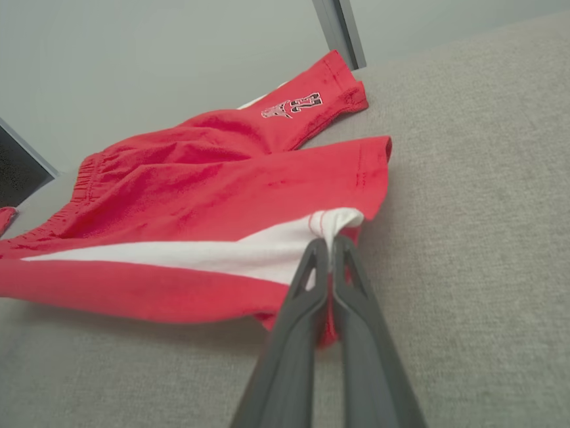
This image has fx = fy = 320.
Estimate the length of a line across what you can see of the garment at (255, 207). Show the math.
Real size ≈ 21.7 cm
Edges: (35, 301), (388, 151)
Size in pixels = √((388 - 35)² + (301 - 151)²) = 384 px
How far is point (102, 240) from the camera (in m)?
0.22
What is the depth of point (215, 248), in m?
0.14
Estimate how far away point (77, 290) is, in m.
0.17
